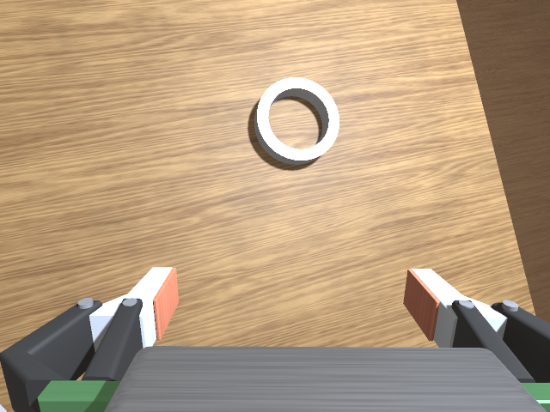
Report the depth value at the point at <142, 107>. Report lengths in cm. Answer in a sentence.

The estimated depth of the point at <142, 107> from the camera is 38.9 centimeters.

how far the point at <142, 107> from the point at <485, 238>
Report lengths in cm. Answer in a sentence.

The vector from the point at <142, 107> to the point at <485, 238> has a length of 48.4 centimeters.

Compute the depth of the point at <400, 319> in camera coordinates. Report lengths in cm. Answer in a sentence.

In this image, the depth of the point at <400, 319> is roughly 43.1 centimeters.

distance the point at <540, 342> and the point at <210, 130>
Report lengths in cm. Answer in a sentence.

The distance separating the point at <540, 342> and the point at <210, 130> is roughly 36.5 centimeters.

